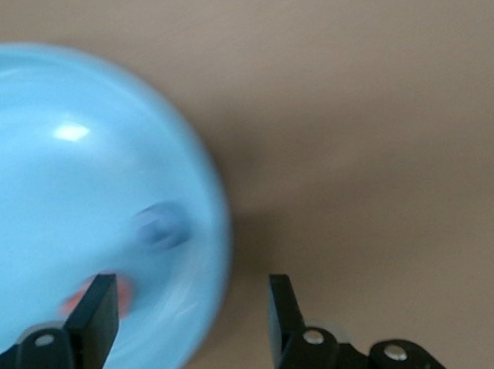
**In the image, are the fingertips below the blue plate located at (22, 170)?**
Yes.

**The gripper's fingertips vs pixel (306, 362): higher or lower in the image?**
Higher.

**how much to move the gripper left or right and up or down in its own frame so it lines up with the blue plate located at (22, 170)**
9.2 cm left / 3.5 cm up.

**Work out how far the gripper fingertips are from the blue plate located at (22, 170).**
12.0 cm.

